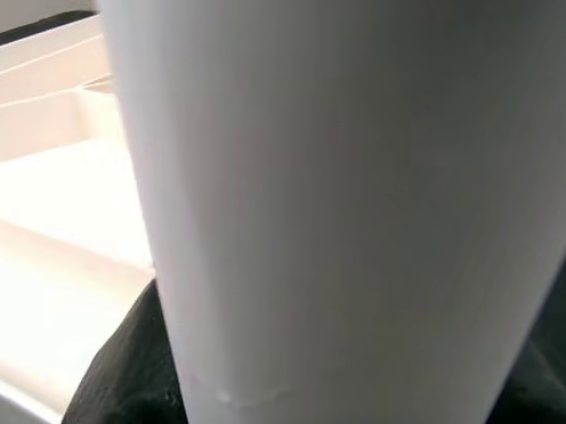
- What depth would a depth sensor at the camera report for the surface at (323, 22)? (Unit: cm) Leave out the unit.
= 4.0
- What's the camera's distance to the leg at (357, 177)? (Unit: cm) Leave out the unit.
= 4.6
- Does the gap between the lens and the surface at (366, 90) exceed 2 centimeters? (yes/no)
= Yes
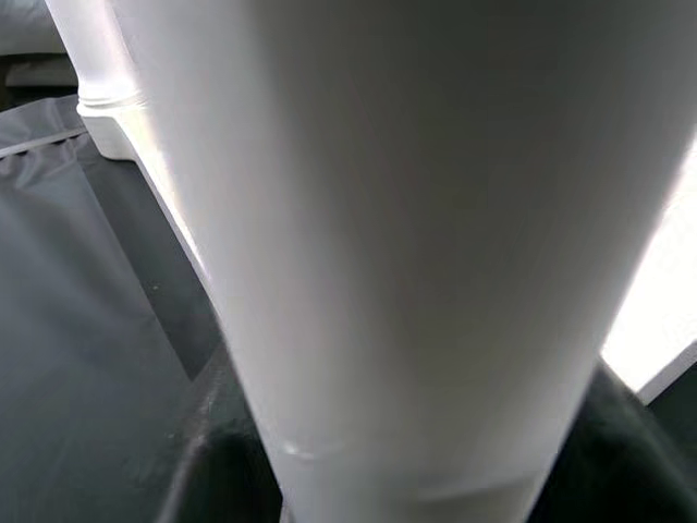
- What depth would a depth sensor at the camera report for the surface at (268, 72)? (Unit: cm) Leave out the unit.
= 5.0
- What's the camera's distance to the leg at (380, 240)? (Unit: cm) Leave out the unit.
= 5.2
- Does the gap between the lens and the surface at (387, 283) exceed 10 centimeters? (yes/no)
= No
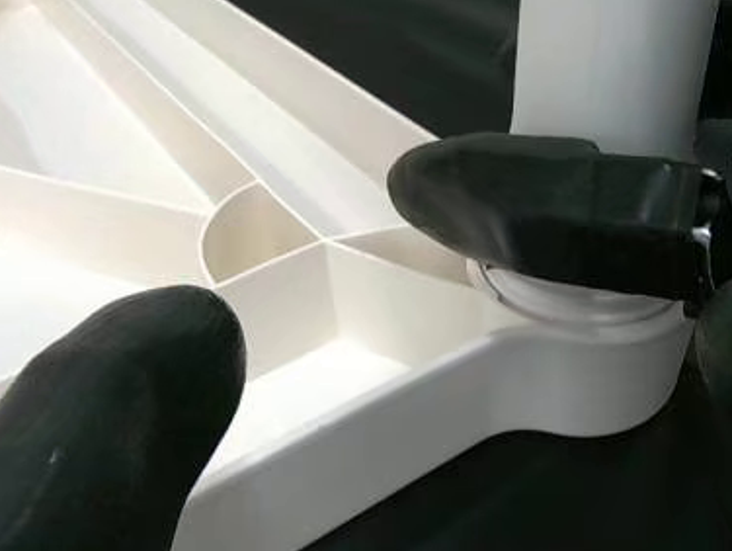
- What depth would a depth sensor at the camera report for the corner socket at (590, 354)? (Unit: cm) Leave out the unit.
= 15.8
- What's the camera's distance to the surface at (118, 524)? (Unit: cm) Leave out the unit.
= 6.7
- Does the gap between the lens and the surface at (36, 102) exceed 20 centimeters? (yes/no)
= Yes
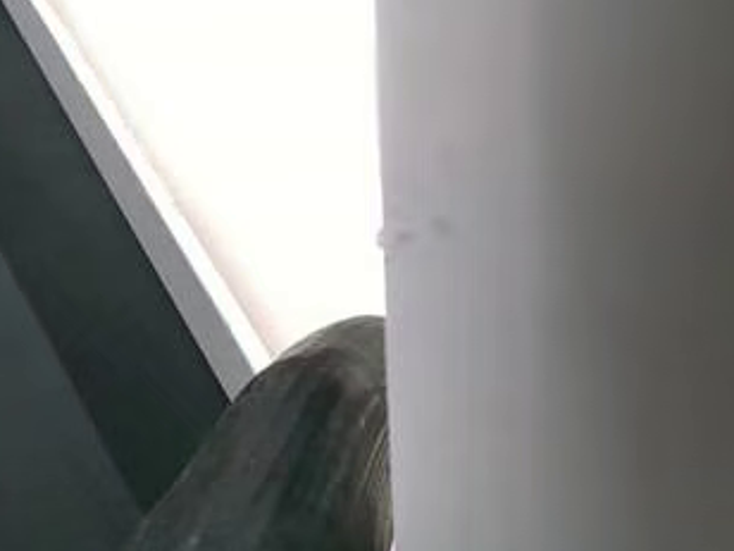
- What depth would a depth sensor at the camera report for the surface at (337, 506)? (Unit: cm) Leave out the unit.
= 6.5
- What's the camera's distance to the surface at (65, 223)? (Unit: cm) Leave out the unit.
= 23.3
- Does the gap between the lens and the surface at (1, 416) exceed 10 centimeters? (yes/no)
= Yes
